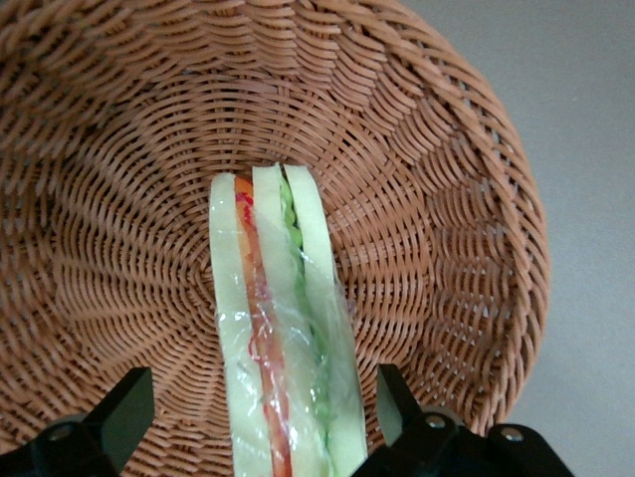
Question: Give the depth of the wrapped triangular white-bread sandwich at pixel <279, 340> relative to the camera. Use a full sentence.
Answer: Measured from the camera, the wrapped triangular white-bread sandwich at pixel <279, 340> is 15.4 cm away.

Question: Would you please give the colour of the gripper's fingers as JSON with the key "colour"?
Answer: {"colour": "black"}

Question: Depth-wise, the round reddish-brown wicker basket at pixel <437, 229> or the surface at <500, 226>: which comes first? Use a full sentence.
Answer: Of the two, the round reddish-brown wicker basket at pixel <437, 229> and the surface at <500, 226>, the one nearest the camera is the surface at <500, 226>.

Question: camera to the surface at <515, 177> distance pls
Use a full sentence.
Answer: In this image, the depth of the surface at <515, 177> is roughly 16.0 cm.

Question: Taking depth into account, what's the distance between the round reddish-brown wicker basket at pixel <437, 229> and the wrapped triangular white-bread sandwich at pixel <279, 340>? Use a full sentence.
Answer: The 3D distance between the round reddish-brown wicker basket at pixel <437, 229> and the wrapped triangular white-bread sandwich at pixel <279, 340> comes to 10.5 cm.

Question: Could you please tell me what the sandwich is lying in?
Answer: The sandwich is lying in a round woven wicker basket.

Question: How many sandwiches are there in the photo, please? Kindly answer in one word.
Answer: One

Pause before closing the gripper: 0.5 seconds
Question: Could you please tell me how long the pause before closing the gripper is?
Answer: 0.5 seconds

